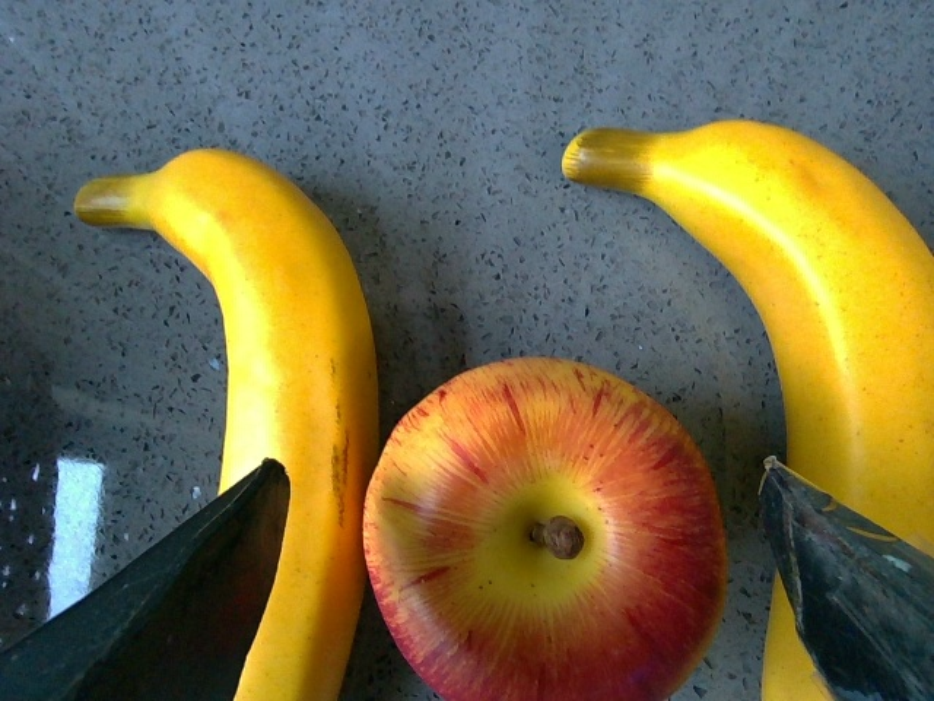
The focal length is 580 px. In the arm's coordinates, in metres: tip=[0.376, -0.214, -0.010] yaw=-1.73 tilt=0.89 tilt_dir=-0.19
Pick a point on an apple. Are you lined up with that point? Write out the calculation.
Apple: pixel (546, 539)
Where the gripper would land, going straight down: (515, 482)
Gap right in the picture ≈ 0.006 m
Gap up in the picture ≈ -0.009 m
Picture right, in the arm's axes = (cos(yaw), sin(yaw)) = (cos(-1.73), sin(-1.73)) = (-0.159, -0.987)
Picture up, in the arm's axes = (-sin(yaw), cos(yaw)) = (0.987, -0.159)
Move = gap right × picture right + gap up × picture up = 0.006 × (-0.159, -0.987) + (-0.009) × (0.987, -0.159) = (-0.010, -0.004) m
New position = tip + move = (0.376, -0.214) + (-0.010, -0.004) = (0.366, -0.218) m
Distance to move = √((-0.010)² + (-0.004)²) = 0.011 m
Lined up (within 0.02 m)? 0.011 < 0.02, so yes
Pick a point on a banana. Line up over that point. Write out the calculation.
Banana: pixel (273, 259)
Where the gripper would land, going straight down: (515, 482)
Gap right in the picture ≈ -0.057 m
Gap up in the picture ≈ 0.060 m
Picture right, in the arm's axes = (cos(yaw), sin(yaw)) = (cos(-1.73), sin(-1.73)) = (-0.159, -0.987)
Picture up, in the arm's axes = (-sin(yaw), cos(yaw)) = (0.987, -0.159)
Move = gap right × picture right + gap up × picture up = -0.057 × (-0.159, -0.987) + 0.060 × (0.987, -0.159) = (0.068, 0.047) m
New position = tip + move = (0.376, -0.214) + (0.068, 0.047) = (0.444, -0.167) m
Distance to move = √(0.068² + 0.047²) = 0.083 m
Lined up already (within 0.02 m)? 0.083 ≥ 0.02, so no
